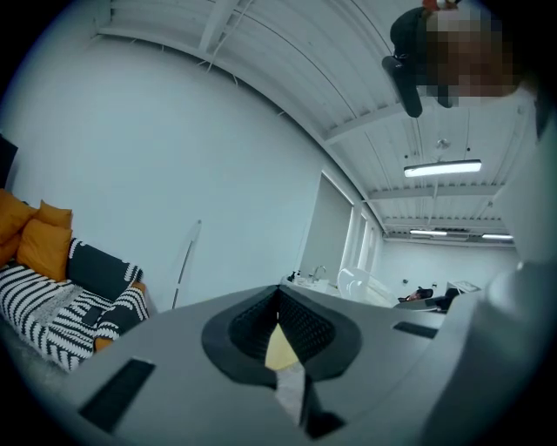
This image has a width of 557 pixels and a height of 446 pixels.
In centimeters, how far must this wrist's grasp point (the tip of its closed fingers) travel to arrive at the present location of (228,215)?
109.1

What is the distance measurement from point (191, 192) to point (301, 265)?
1574mm

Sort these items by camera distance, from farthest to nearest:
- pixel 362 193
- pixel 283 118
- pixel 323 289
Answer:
pixel 362 193, pixel 323 289, pixel 283 118

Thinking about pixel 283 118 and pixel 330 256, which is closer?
pixel 283 118

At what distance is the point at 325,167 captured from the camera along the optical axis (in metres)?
1.955

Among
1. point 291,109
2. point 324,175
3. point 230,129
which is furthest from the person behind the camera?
point 324,175

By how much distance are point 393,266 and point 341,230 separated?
11.612 ft

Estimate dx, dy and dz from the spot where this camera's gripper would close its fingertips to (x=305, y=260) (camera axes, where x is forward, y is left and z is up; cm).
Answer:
(173.3, -38.3, -50.6)

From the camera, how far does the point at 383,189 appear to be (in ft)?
8.108

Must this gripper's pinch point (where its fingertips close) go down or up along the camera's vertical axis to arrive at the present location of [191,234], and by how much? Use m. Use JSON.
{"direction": "down", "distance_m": 0.044}

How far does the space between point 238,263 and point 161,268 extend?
64.9 centimetres

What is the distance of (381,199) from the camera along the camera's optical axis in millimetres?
2534

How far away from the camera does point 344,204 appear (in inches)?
102.43

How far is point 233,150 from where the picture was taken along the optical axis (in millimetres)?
1103

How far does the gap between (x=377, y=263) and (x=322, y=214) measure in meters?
3.897

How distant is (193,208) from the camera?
0.927 metres

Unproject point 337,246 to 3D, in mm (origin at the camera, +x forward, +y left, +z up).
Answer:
(2435, -1144, -484)

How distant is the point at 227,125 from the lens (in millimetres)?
1047

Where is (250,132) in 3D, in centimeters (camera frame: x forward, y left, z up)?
(119.1, 29.7, 92.7)

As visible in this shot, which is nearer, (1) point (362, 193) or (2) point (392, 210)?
(1) point (362, 193)

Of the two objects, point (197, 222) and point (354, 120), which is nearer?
point (197, 222)

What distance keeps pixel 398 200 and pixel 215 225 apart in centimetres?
387.6

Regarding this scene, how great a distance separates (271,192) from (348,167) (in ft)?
5.407

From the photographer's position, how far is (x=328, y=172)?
202.4cm

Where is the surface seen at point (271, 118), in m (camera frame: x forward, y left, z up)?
(1.343, 0.084, 1.261)

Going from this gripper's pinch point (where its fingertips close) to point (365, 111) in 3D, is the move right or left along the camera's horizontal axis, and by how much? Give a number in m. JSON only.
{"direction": "right", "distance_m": 1.047}

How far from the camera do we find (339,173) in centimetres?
221.9
